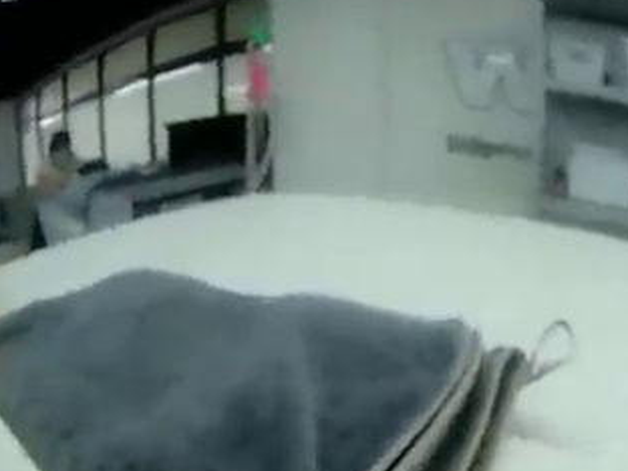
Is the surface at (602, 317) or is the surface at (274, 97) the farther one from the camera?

The surface at (274, 97).

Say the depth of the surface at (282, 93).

About 2.81 m.

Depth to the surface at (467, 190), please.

About 2.50 m.

